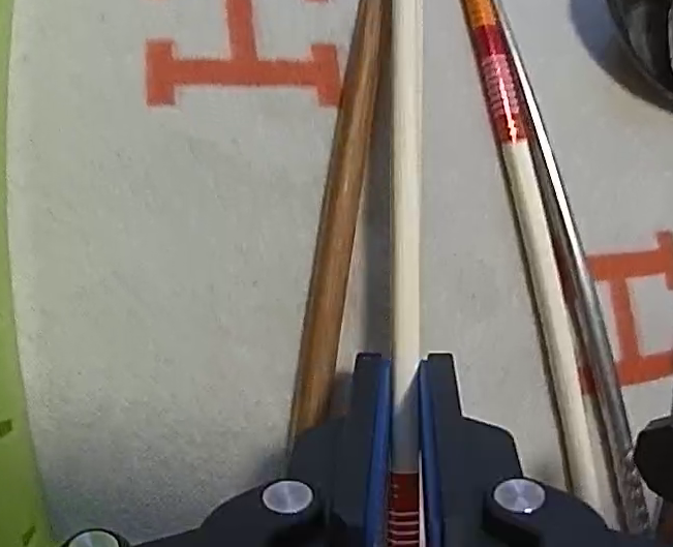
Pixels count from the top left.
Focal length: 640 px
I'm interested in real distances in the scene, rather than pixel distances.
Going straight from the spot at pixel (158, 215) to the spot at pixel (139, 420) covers 4.3 cm.
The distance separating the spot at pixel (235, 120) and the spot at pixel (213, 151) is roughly 0.9 cm.
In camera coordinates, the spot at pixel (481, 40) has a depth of 15.1 cm.
